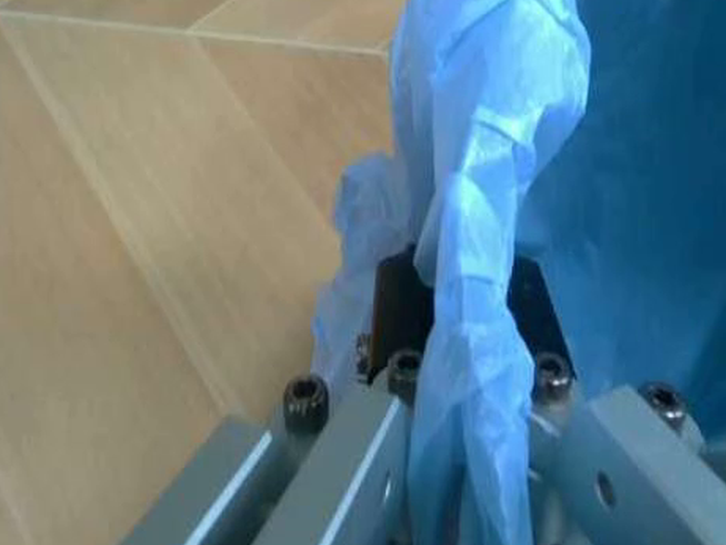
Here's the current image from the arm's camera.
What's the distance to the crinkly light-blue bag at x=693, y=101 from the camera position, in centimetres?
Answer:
19.2 centimeters
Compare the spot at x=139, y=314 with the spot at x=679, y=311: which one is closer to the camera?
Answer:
the spot at x=679, y=311
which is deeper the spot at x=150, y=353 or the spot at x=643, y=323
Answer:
the spot at x=150, y=353
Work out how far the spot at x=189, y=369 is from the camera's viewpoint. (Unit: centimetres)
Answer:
43.2 centimeters
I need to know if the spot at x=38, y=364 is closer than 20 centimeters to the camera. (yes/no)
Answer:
no
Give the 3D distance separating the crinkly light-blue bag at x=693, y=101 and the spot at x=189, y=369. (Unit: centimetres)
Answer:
38.3 centimeters
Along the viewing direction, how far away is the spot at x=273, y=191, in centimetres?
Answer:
48.6 centimeters
